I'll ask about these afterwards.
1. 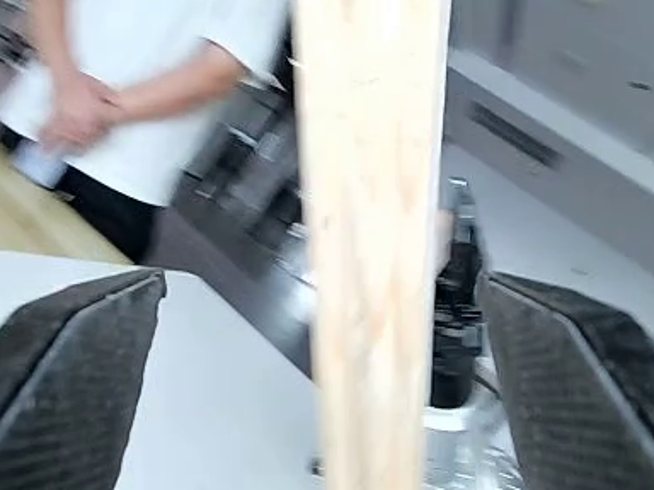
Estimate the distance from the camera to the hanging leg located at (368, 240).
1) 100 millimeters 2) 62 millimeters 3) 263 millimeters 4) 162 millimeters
4
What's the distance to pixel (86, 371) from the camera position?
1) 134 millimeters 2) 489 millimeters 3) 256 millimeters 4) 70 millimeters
4
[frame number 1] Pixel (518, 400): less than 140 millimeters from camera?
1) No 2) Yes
2
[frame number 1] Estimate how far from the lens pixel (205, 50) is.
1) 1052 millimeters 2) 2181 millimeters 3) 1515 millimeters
1
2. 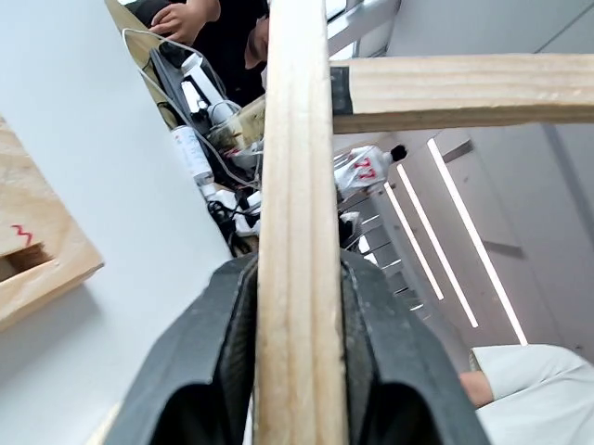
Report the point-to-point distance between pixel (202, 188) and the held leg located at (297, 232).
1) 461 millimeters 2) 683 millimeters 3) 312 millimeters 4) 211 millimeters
1
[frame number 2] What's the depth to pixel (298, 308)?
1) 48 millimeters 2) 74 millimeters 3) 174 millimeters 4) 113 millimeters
2
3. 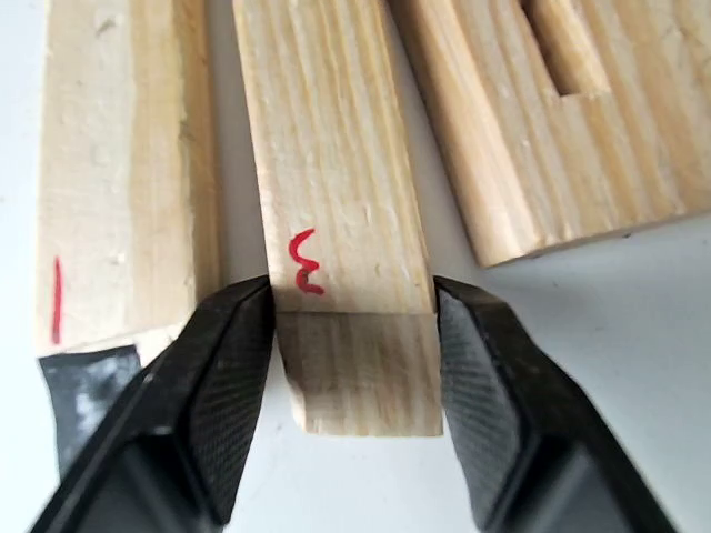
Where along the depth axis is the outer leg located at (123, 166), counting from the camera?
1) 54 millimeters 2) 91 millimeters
2
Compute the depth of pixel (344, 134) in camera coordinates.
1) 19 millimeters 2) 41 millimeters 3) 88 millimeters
3
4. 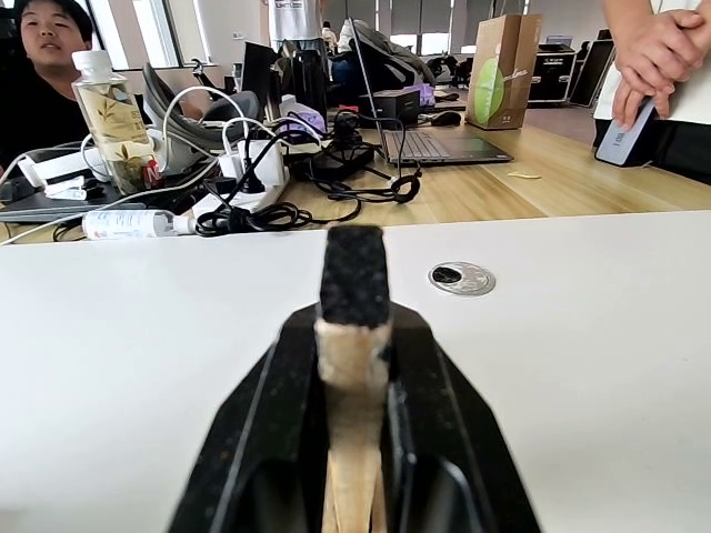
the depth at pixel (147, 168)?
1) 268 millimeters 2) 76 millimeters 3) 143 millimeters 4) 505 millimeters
4
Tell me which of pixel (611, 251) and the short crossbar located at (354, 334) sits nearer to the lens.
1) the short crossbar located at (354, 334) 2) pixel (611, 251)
1
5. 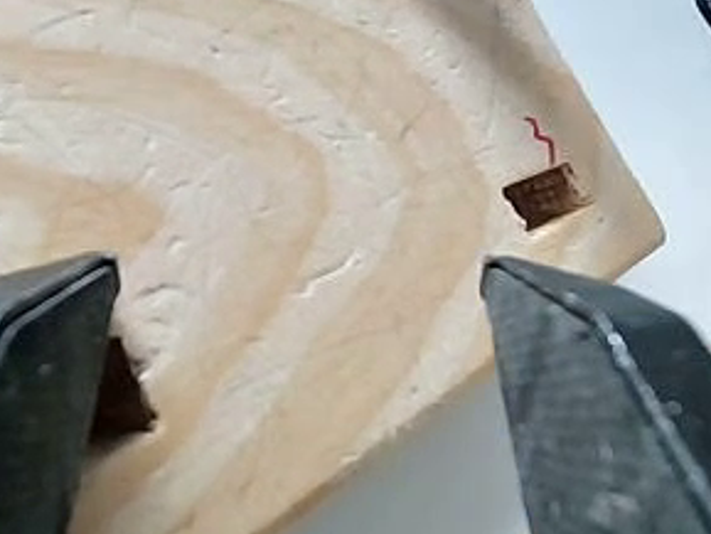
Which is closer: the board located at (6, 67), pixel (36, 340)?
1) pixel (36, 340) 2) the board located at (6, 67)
1
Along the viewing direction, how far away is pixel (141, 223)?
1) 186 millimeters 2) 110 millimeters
2
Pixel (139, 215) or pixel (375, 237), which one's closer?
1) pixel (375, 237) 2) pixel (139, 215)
2
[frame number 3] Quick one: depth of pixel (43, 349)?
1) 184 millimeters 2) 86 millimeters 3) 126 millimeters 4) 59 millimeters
2
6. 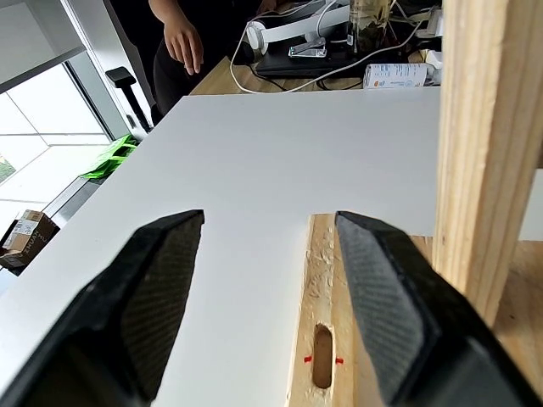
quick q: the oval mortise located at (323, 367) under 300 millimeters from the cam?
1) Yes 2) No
1
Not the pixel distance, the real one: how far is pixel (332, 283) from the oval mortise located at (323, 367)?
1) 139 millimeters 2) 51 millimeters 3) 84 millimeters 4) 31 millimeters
2
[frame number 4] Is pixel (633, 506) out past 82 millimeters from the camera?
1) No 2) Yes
2
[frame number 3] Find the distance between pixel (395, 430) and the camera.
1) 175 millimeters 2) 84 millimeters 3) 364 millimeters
2
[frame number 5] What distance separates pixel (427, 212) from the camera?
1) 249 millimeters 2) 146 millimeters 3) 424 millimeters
2
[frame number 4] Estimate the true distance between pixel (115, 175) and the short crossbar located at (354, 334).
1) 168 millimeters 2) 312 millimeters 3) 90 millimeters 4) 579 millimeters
4
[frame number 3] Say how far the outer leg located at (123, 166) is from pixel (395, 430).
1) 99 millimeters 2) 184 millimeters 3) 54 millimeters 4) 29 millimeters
1
